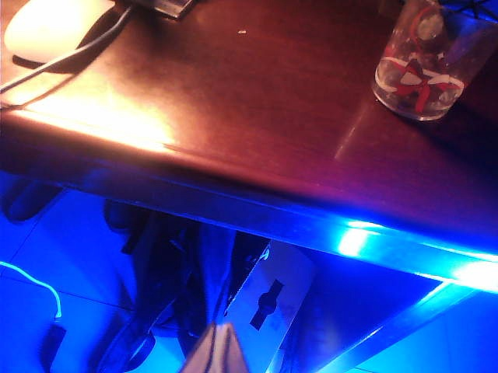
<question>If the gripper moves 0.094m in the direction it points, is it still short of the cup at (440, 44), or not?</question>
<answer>Yes.</answer>
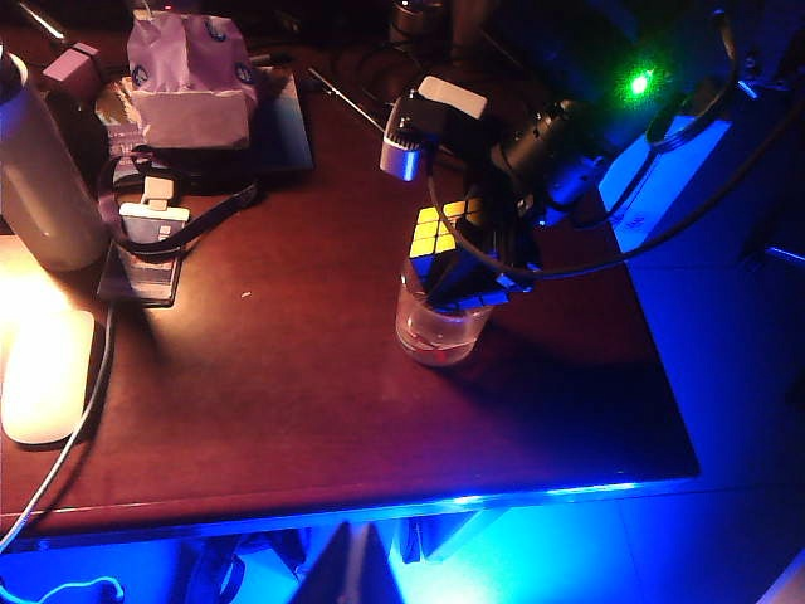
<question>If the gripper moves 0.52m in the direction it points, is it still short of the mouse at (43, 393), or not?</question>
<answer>No.</answer>
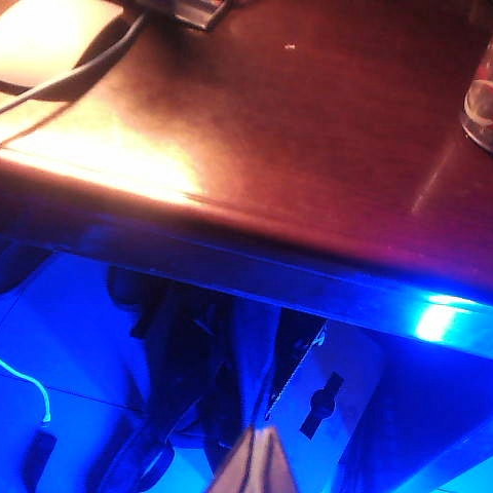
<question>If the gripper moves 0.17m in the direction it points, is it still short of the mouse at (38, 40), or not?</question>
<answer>Yes.</answer>
